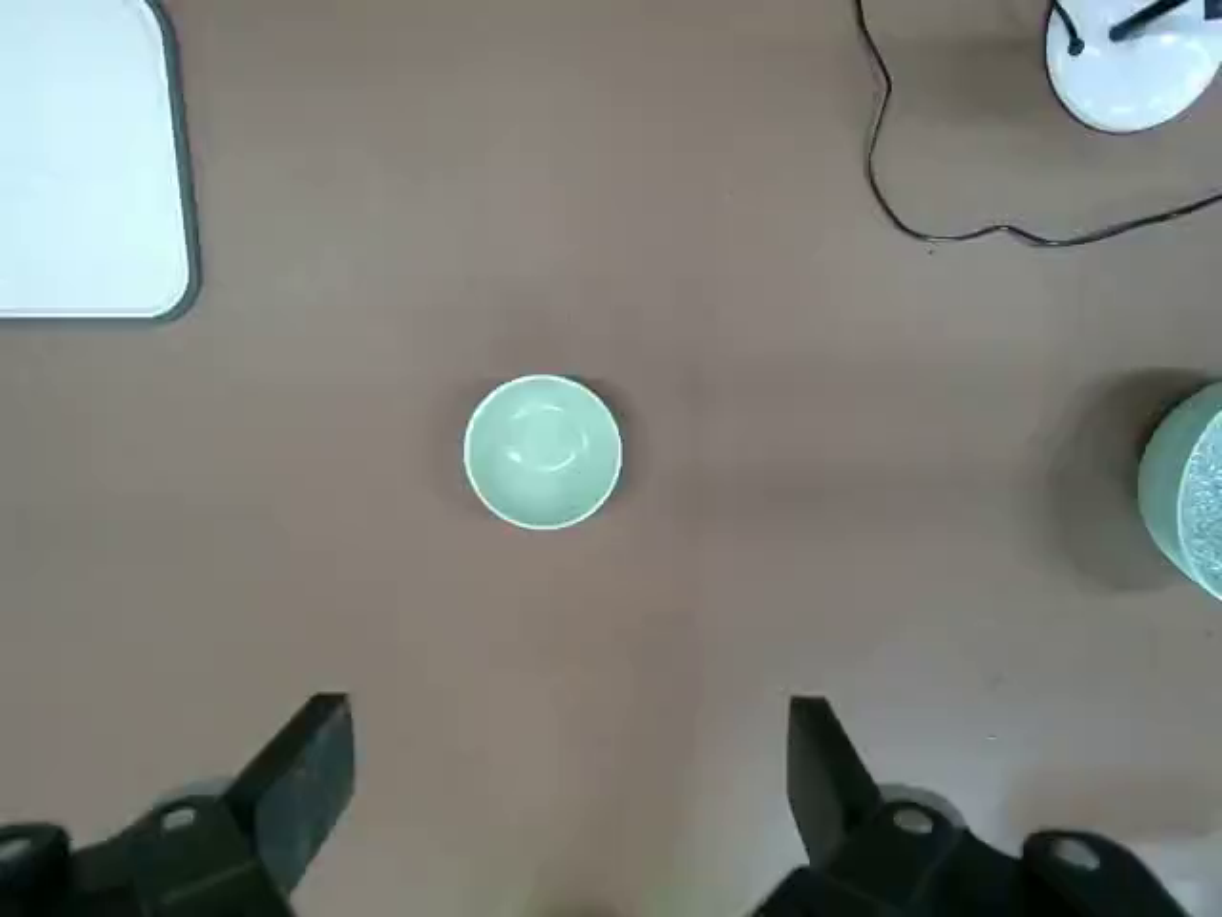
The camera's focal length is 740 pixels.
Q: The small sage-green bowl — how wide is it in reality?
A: 12.5 centimetres
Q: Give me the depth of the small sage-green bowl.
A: 59.9 centimetres
